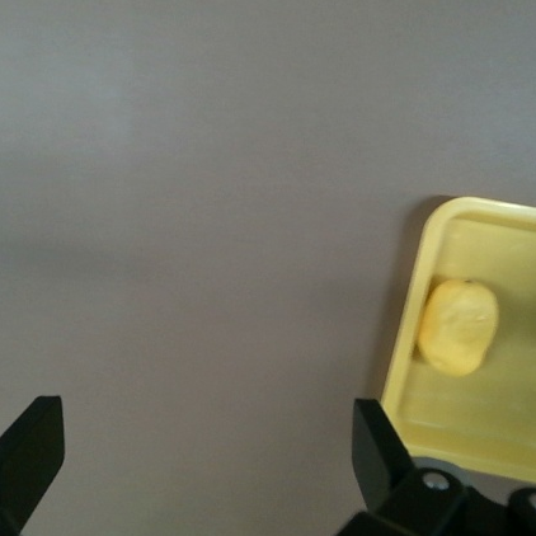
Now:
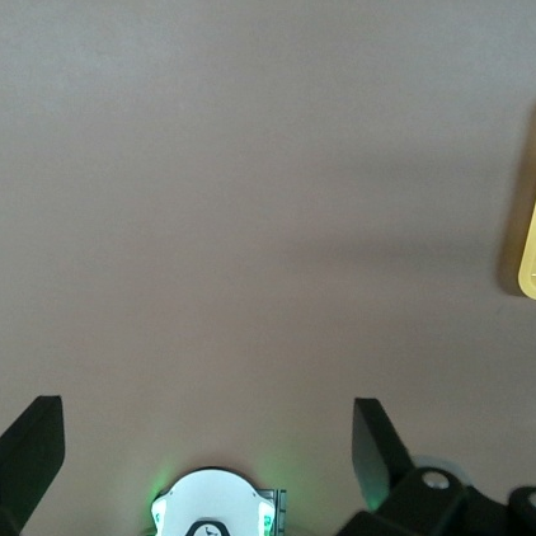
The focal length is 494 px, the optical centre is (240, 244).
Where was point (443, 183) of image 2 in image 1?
[292, 290]
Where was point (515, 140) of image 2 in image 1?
[382, 251]
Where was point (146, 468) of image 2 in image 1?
out of view
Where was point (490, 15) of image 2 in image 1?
[356, 98]
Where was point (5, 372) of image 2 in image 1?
out of view
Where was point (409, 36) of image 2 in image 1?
[258, 111]
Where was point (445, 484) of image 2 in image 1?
on the gripper
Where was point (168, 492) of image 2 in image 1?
out of view
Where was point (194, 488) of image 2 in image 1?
out of view
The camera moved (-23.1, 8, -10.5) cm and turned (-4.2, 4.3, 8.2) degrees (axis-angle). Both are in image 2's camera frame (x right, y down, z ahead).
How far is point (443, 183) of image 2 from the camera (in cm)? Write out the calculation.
Same point in image 1: (292, 290)
Lens distortion: small
Corrected for the turn = (292, 290) rotated by (4.2, -4.3, -8.2) degrees = (258, 248)
Disparity in x = 258 - 443 = -185 px
Pixels from centre = 258 - 240 = 18 px
Depth = (focal length * move right - pixels from centre * move ahead) / disparity = (494 * (-23.1) - 18 * (-10.5)) / (-185) = (-11411.4 - (-189)) / (-185) = -11222.4 / (-185) = 60.7 cm
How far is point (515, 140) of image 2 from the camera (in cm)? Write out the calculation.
Same point in image 1: (382, 251)
Lens distortion: small
Corrected for the turn = (382, 251) rotated by (4.2, -4.3, -8.2) degrees = (340, 198)
Disparity in x = 340 - 515 = -175 px
Pixels from centre = 340 - 240 = 100 px
Depth = (focal length * move right - pixels from centre * move ahead) / disparity = (494 * (-23.1) - 100 * (-10.5)) / (-175) = (-11411.4 - (-1050)) / (-175) = -10361.4 / (-175) = 59.2 cm
